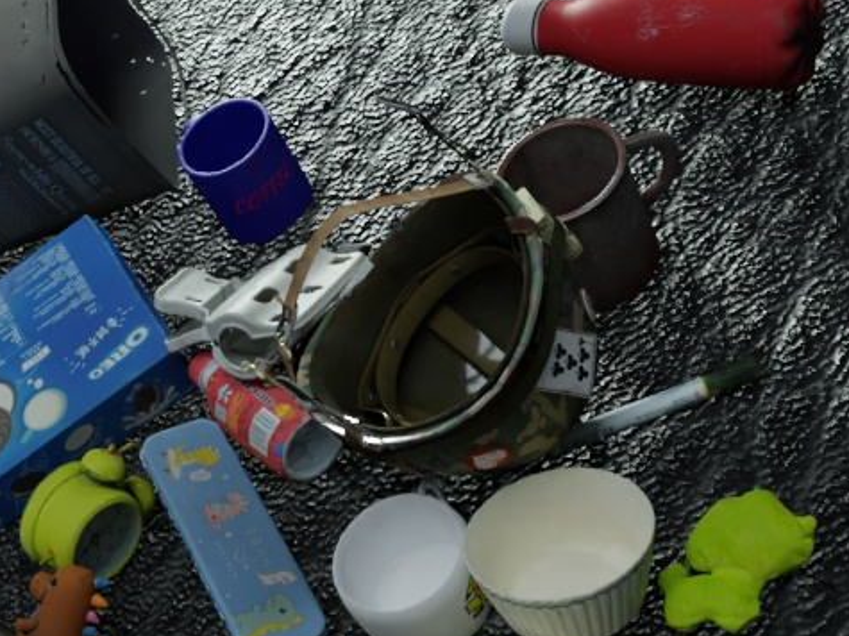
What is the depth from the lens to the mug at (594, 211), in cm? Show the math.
Edge pixels: (535, 129), (644, 288)
True size parallel to the image plane ≈ 13.2 cm
Size in the image = √((644 - 535)² + (288 - 129)²) = 193 px
Focal length ≈ 1640 px
Distance = focal length × true size / size in the image = 1640 × 13.2 / 193 = 112.2 cm
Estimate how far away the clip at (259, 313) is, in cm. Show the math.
Edge pixels: (154, 305), (371, 264)
True size parallel to the image plane ≈ 16.1 cm
Size in the image = √((371 - 154)² + (305 - 264)²) = 221 px
Distance = focal length × true size / size in the image = 1640 × 16.1 / 221 = 119.5 cm
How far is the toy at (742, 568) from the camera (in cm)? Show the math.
Edge pixels: (785, 505), (672, 628)
True size parallel to the image plane ≈ 10.0 cm
Size in the image = √((785 - 672)² + (628 - 505)²) = 167 px
Distance = focal length × true size / size in the image = 1640 × 10.0 / 167 = 98.2 cm
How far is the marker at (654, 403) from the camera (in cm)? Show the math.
Edge pixels: (562, 442), (764, 366)
True size parallel to the image plane ≈ 14.1 cm
Size in the image = √((764 - 562)² + (442 - 366)²) = 216 px
Distance = focal length × true size / size in the image = 1640 × 14.1 / 216 = 107.1 cm
